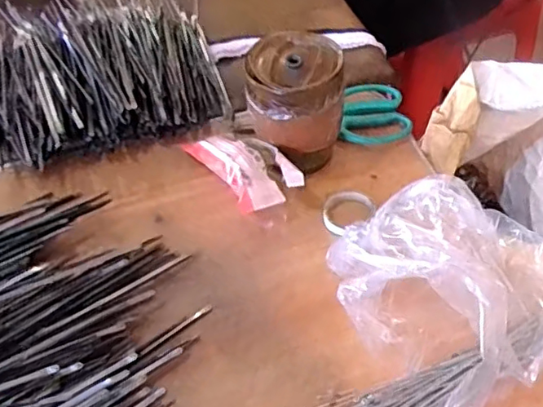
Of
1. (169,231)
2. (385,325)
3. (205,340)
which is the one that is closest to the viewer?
(385,325)

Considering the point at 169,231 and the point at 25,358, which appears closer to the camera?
the point at 25,358

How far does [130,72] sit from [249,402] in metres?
0.35

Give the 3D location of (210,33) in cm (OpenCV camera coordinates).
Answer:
(-6.6, -19.6, 68.7)

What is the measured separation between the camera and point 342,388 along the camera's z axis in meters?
0.41

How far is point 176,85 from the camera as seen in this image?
1.958 ft

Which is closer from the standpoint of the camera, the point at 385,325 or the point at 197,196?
the point at 385,325

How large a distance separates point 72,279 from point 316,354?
0.662 ft

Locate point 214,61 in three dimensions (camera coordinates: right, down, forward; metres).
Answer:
(-0.058, -0.155, 0.651)

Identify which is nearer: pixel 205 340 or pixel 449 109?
pixel 205 340

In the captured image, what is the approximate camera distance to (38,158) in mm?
552

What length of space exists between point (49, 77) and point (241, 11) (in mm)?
244

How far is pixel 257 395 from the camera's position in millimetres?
403

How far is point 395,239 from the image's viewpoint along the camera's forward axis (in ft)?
1.45

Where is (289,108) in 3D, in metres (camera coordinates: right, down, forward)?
(0.017, -0.078, 0.477)

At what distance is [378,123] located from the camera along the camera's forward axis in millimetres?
586

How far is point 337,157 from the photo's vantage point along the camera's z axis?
22.38 inches

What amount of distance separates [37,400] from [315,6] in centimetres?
55.7

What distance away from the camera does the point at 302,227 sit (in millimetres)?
508

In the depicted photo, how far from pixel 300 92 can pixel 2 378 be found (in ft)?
0.99

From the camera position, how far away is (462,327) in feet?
1.29

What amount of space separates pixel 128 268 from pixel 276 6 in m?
0.41

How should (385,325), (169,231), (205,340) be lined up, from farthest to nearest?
(169,231) → (205,340) → (385,325)
